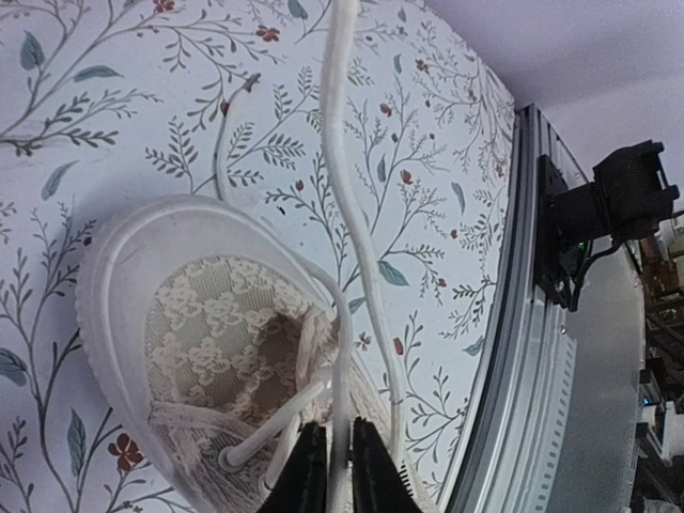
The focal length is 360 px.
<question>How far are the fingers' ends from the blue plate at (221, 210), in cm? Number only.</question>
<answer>No blue plate in this image.</answer>
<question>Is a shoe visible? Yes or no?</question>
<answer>Yes.</answer>
